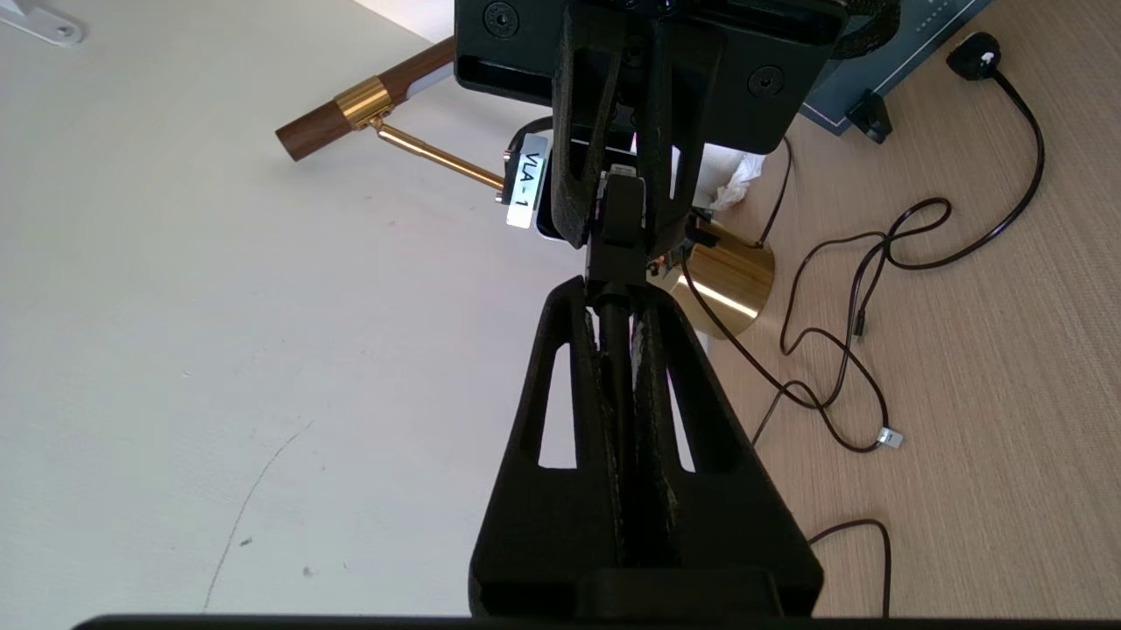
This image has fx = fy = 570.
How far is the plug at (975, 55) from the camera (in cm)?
44.3
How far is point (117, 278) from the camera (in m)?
0.457
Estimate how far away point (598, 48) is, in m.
0.149
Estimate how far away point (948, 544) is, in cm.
32.4
